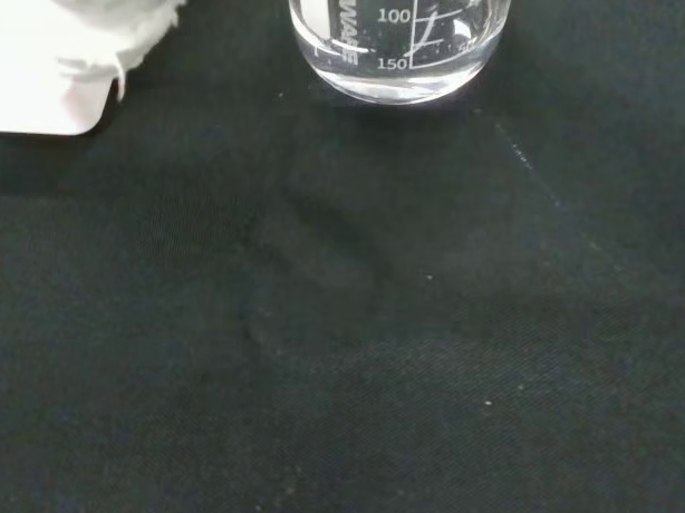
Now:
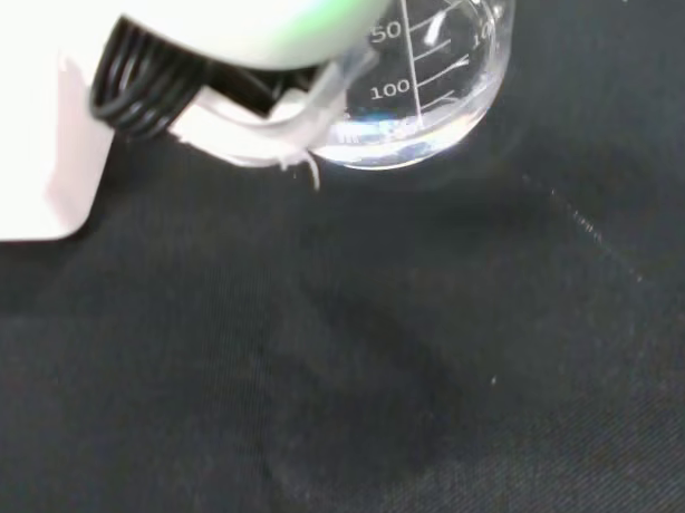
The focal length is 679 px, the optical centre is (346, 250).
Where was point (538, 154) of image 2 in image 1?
[490, 93]
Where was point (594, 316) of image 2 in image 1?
[515, 232]
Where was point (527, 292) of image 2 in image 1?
[465, 209]
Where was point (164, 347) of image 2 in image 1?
[166, 232]
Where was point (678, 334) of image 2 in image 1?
[579, 250]
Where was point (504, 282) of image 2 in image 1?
[448, 200]
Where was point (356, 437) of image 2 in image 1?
[318, 313]
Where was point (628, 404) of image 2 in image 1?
[531, 300]
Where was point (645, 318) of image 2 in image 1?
[555, 236]
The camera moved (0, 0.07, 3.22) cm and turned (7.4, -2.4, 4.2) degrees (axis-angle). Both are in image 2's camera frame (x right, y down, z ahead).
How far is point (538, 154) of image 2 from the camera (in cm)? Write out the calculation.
Same point in image 1: (490, 93)
Lens distortion: small
With the camera's turn undone = (490, 93) rotated by (-7.4, 2.4, -4.2) degrees = (508, 171)
Disparity in x = 508 - 538 = -30 px
Pixels from centre = 508 - 346 = 162 px
Depth = (focal length * move right - pixels from centre * move ahead) / disparity = (679 * 0 - 162 * 3.22) / (-30) = (0 - 521.64) / (-30) = -521.64 / (-30) = 17.4 cm
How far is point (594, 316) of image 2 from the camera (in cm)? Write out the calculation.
Same point in image 1: (515, 232)
Lens distortion: small
With the camera's turn undone = (515, 232) rotated by (-7.4, 2.4, -4.2) degrees = (548, 307)
Disparity in x = 548 - 594 = -46 px
Pixels from centre = 548 - 346 = 202 px
Depth = (focal length * move right - pixels from centre * move ahead) / disparity = (679 * 0 - 202 * 3.22) / (-46) = (0 - 650.44) / (-46) = -650.44 / (-46) = 14.1 cm
